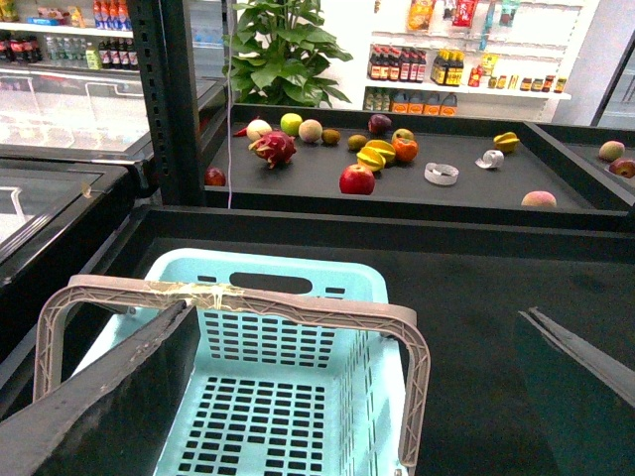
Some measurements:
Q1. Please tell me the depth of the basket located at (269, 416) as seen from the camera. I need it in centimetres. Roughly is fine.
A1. 54 centimetres

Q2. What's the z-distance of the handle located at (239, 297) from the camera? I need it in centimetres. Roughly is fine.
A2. 28 centimetres

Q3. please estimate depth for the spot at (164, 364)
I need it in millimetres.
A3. 83 millimetres

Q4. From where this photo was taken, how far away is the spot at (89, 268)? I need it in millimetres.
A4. 670 millimetres

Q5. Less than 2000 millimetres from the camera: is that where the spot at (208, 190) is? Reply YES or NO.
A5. YES

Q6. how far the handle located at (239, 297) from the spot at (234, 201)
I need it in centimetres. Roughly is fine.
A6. 70 centimetres

